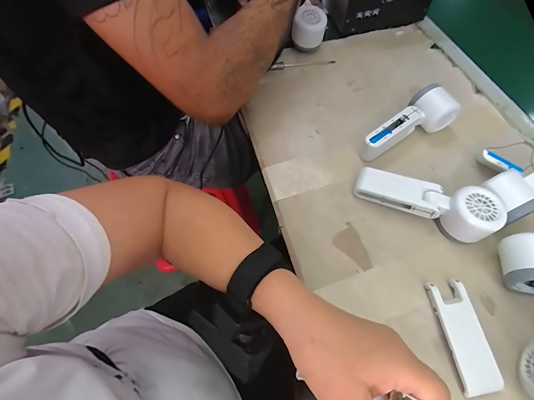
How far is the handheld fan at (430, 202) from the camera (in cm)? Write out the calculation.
Opposite edges: (353, 192), (506, 218)
Physical size ~ 19.5 cm
Size in the image = sqrt((506 - 353)**2 + (218 - 192)**2) = 155 px
Focal length ~ 280 px
Distance from the camera = focal length * physical size / size in the image = 280 * 19.5 / 155 = 35.2 cm
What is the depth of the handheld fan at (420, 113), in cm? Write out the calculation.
Opposite edges: (367, 161), (448, 93)
Physical size ~ 15.3 cm
Size in the image = sqrt((448 - 367)**2 + (161 - 93)**2) = 106 px
Distance from the camera = focal length * physical size / size in the image = 280 * 15.3 / 106 = 40.4 cm
